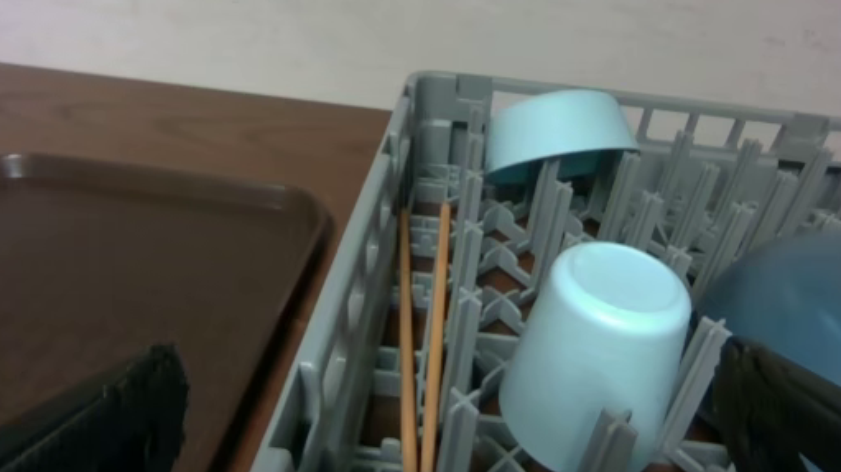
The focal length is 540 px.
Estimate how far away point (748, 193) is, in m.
0.46
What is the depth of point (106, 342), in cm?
29.8
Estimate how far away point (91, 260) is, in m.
0.36
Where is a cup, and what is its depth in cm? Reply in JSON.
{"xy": [594, 360], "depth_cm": 20.5}
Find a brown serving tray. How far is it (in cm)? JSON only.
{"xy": [92, 259], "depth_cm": 35.8}
